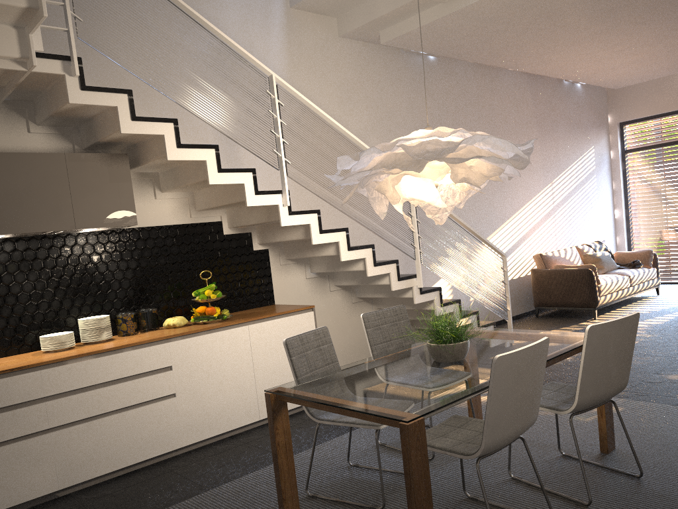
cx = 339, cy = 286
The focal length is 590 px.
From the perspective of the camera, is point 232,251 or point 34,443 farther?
point 232,251

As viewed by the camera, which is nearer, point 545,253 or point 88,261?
point 88,261

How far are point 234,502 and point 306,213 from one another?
2301mm

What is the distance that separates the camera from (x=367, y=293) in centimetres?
616

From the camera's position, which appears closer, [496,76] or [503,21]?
[503,21]

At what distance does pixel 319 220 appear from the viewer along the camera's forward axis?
15.8 feet

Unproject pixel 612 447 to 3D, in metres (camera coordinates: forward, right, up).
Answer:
(3.53, 1.64, -0.97)

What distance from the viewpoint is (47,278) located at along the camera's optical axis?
426 cm

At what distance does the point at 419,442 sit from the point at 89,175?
308 cm

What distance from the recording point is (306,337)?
3.51m

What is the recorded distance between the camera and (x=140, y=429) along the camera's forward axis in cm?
411

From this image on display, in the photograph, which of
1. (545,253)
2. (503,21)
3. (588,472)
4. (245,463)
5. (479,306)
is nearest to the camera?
(588,472)

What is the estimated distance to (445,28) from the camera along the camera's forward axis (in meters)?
5.91

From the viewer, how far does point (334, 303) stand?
20.1 ft

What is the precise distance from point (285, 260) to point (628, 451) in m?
3.36

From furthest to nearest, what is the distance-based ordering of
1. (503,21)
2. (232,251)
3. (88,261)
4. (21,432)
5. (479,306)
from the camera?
(479,306) > (503,21) > (232,251) > (88,261) > (21,432)

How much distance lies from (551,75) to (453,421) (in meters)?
7.09

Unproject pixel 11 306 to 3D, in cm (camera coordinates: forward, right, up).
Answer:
(411, -229, -14)

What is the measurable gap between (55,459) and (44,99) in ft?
7.91

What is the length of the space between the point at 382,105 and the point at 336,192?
2.21 meters

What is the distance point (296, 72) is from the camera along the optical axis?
19.1 ft

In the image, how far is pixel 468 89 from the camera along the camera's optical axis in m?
7.71

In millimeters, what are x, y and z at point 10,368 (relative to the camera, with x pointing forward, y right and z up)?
(3595, -2016, -498)
